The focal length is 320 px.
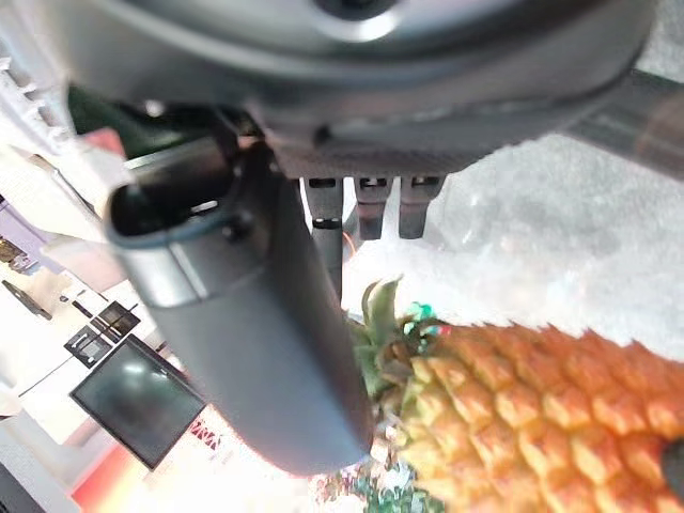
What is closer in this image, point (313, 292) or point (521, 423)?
point (313, 292)

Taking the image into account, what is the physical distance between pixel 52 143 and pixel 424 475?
1443mm

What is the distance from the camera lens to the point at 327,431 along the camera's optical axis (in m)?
0.086

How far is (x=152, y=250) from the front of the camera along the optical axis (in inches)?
2.07

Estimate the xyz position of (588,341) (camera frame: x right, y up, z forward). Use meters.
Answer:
(0.108, -0.034, 0.138)

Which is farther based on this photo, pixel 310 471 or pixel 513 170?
pixel 513 170

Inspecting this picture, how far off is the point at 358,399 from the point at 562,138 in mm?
621

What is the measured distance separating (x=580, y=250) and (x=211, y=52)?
77.6 cm

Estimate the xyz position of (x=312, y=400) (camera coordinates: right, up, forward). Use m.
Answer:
(-0.007, -0.034, 0.079)

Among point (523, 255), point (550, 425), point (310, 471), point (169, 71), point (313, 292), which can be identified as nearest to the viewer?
point (169, 71)

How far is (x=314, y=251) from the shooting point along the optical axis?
0.073 metres

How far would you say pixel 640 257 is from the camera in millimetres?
571

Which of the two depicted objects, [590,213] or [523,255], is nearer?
[590,213]

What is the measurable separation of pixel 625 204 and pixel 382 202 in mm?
606

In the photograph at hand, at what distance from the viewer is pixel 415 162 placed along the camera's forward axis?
0.077m

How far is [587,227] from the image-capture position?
0.597 m

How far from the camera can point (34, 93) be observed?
0.985 meters

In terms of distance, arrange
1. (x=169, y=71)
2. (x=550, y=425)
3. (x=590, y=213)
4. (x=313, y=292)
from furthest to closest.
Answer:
(x=590, y=213), (x=550, y=425), (x=313, y=292), (x=169, y=71)

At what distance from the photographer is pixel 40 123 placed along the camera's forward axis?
1.023 m

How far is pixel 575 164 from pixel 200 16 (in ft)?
2.193

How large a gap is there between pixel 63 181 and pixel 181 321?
150.1 cm

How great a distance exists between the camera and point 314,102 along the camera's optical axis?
0.051 metres

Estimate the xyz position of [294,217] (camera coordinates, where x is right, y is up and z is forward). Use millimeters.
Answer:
(-9, 10, 66)
